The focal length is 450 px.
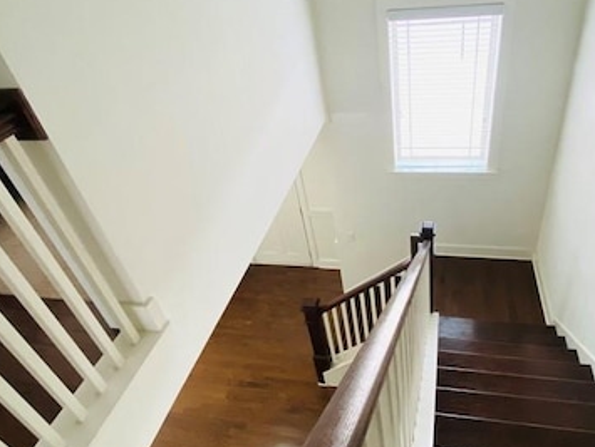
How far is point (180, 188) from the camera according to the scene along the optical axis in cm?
185

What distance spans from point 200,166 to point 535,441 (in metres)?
1.73

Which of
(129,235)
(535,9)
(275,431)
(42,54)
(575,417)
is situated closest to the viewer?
(42,54)

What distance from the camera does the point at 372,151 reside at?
409 centimetres

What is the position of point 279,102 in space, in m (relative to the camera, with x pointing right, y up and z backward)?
(-0.10, 0.77, -2.86)

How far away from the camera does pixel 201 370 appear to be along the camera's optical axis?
161 inches

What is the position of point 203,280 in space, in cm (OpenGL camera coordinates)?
(-39, -24, -206)

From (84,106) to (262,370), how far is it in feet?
10.1

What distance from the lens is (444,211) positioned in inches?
168

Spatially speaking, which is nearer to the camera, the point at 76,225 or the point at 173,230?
the point at 76,225

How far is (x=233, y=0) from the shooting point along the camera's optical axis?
2.24m

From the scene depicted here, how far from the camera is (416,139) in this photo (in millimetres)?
3951

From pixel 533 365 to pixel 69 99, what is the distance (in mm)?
2558

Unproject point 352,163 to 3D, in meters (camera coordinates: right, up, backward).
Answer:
(0.55, 0.58, -4.24)

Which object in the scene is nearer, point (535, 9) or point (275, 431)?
point (535, 9)

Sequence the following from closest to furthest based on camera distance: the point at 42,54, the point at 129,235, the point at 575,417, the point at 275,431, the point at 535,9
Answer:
the point at 42,54 < the point at 129,235 < the point at 575,417 < the point at 535,9 < the point at 275,431

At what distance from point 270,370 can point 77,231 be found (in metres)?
2.85

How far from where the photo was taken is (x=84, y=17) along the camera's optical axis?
138 centimetres

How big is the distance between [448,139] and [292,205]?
6.08 ft

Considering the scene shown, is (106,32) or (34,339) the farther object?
(34,339)

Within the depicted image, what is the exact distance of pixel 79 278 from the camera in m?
1.51

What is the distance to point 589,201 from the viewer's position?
8.25ft

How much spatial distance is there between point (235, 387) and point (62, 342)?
8.80 ft
